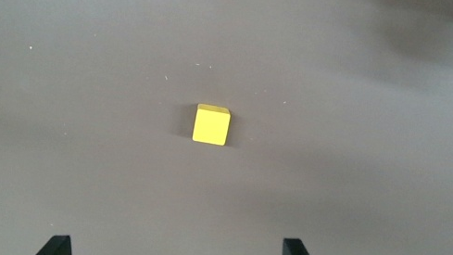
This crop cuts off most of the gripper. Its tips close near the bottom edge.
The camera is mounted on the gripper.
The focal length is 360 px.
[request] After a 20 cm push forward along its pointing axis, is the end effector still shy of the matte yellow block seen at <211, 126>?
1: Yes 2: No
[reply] 1: Yes
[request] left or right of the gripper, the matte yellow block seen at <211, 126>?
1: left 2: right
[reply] 2: right
